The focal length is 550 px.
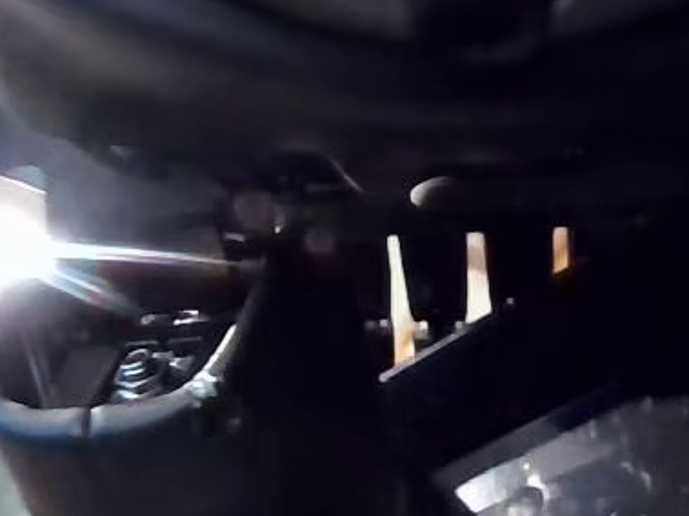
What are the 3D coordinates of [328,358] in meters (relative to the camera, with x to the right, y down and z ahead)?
(-0.002, 0.012, 0.063)

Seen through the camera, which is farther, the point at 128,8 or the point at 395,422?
the point at 395,422

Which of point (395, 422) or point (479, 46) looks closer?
point (479, 46)

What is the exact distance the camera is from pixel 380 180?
0.206 feet

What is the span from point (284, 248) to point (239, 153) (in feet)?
0.038

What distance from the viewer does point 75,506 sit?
66 mm

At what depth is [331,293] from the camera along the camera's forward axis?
67 mm

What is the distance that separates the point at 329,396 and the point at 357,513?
0.047 ft

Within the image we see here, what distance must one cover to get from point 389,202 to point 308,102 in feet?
0.045

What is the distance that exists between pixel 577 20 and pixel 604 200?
0.063 ft

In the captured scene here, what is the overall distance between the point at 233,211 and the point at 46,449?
0.111ft

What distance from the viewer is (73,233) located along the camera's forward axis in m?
0.082

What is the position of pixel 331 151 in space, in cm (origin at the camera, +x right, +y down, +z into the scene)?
(-0.1, -1.2, 6.5)

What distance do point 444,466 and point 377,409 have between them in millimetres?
49

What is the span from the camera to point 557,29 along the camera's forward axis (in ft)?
0.197

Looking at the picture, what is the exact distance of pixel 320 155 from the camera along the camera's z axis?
64 mm

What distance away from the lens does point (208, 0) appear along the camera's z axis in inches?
2.39

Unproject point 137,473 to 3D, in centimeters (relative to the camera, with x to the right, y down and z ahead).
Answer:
(-2.3, 2.4, 6.2)

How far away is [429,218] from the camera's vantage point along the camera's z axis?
0.065 metres

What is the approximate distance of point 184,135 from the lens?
2.56 inches

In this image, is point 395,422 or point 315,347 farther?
point 395,422
